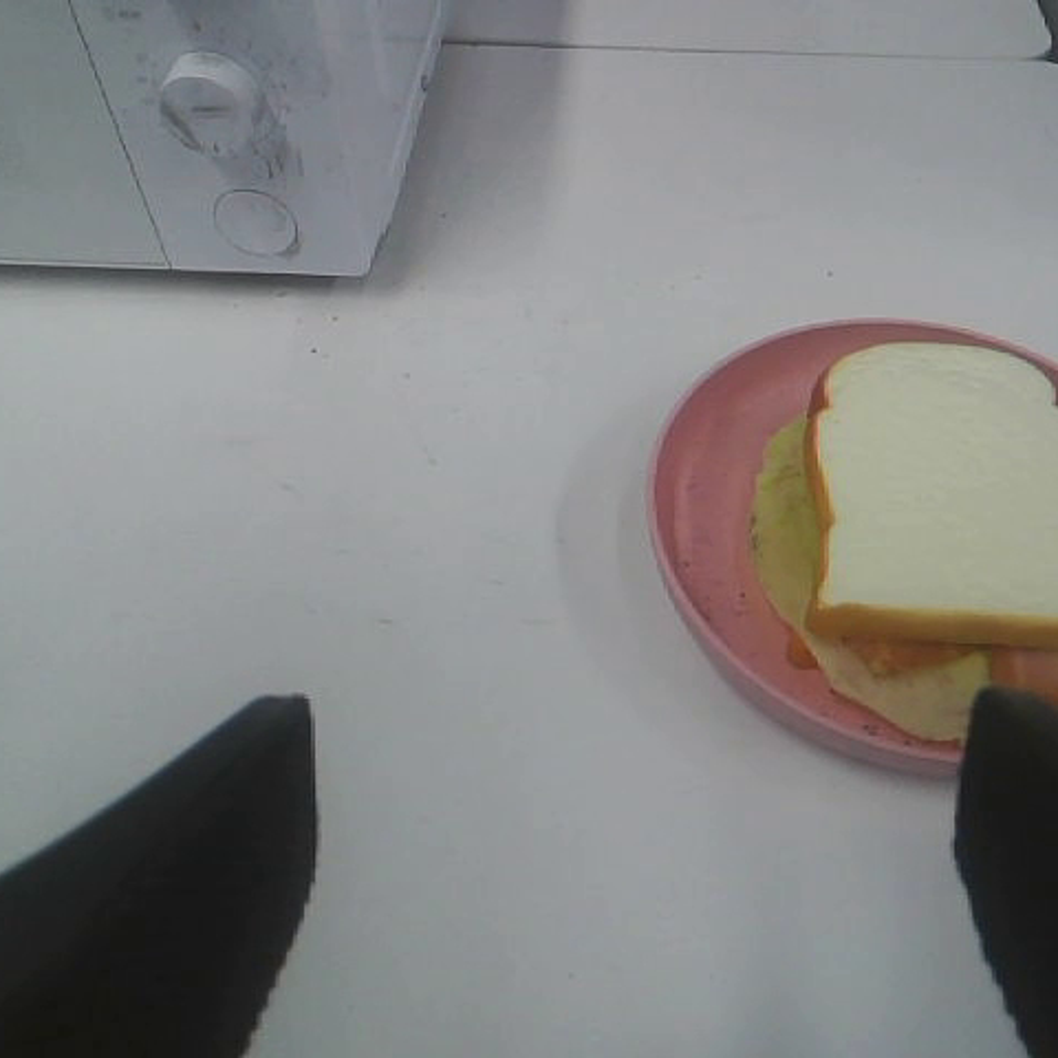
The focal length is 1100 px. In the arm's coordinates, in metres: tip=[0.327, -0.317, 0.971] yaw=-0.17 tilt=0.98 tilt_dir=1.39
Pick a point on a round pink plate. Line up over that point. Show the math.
Round pink plate: pixel (695, 514)
Spot straight below the gripper: below the image
Error right in the image ≈ 0.035 m
Error up in the image ≈ 0.197 m
Image right, in the arm's axes = (cos(yaw), sin(yaw)) = (cos(-0.17), sin(-0.17)) = (0.986, -0.169)
Image up, in the arm's axes = (-sin(yaw), cos(yaw)) = (0.169, 0.986)
Move = error right × image right + error up × image up = 0.035 × (0.986, -0.169) + 0.197 × (0.169, 0.986) = (0.068, 0.188) m
Goal = tip + move = (0.327, -0.317) + (0.068, 0.188) = (0.395, -0.129) m
Distance to move = √(0.068² + 0.188²) = 0.200 m
Lined up before the move (within 0.02 m)? 0.200 ≥ 0.02, so no
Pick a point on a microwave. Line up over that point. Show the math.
Microwave: pixel (179, 131)
Spot straight below the gripper: below the image
Error right in the image ≈ -0.172 m
Error up in the image ≈ 0.327 m
Image right, in the arm's axes = (cos(yaw), sin(yaw)) = (cos(-0.17), sin(-0.17)) = (0.986, -0.169)
Image up, in the arm's axes = (-sin(yaw), cos(yaw)) = (0.169, 0.986)
Move = error right × image right + error up × image up = -0.172 × (0.986, -0.169) + 0.327 × (0.169, 0.986) = (-0.114, 0.351) m
Goal = tip + move = (0.327, -0.317) + (-0.114, 0.351) = (0.213, 0.034) m
Distance to move = √((-0.114)² + 0.351²) = 0.369 m
Lined up before the move (within 0.02 m)? 0.369 ≥ 0.02, so no
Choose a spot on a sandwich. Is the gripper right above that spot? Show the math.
Sandwich: pixel (964, 525)
Spot straight below the gripper: below the image
Error right in the image ≈ 0.124 m
Error up in the image ≈ 0.165 m
Image right, in the arm's axes = (cos(yaw), sin(yaw)) = (cos(-0.17), sin(-0.17)) = (0.986, -0.169)
Image up, in the arm's axes = (-sin(yaw), cos(yaw)) = (0.169, 0.986)
Move = error right × image right + error up × image up = 0.124 × (0.986, -0.169) + 0.165 × (0.169, 0.986) = (0.150, 0.142) m
Goal = tip + move = (0.327, -0.317) + (0.150, 0.142) = (0.477, -0.175) m
Distance to move = √(0.150² + 0.142²) = 0.207 m
Lined up (within 0.02 m)? 0.207 ≥ 0.02, so no
